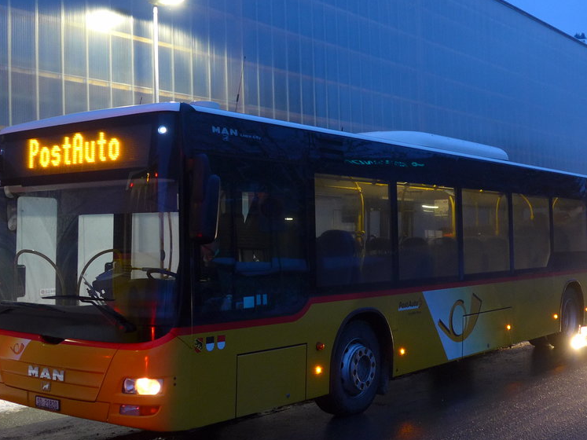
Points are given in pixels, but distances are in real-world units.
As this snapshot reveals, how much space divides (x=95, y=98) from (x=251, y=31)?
17.6 feet

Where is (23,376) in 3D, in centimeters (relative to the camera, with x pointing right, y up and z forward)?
(-228, -133, 642)

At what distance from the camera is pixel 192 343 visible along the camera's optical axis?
5843 mm

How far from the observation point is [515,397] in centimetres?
863

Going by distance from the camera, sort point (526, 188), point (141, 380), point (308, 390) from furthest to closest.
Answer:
point (526, 188)
point (308, 390)
point (141, 380)

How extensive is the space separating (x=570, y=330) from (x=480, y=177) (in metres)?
3.75

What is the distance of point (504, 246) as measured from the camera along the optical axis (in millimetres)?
10204

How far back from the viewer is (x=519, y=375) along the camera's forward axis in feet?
32.9

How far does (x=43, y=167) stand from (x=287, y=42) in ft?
46.2

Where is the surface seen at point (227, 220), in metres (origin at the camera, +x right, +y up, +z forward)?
(-0.55, 0.00, 6.28)

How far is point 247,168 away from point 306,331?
164 centimetres

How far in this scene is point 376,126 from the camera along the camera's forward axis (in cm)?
2274

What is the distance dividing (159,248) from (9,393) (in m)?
2.04

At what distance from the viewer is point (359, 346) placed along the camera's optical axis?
7.70 metres

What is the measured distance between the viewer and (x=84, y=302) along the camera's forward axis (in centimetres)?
607

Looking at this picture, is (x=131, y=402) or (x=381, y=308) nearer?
(x=131, y=402)

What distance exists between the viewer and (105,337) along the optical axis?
588 cm

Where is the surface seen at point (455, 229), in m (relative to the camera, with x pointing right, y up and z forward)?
(2.01, -0.12, 9.27)

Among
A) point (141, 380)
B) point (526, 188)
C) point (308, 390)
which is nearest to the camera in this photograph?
point (141, 380)

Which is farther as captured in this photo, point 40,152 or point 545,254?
point 545,254

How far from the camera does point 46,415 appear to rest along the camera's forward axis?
836 centimetres

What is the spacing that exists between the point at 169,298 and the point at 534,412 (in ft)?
14.1

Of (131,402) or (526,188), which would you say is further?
(526,188)
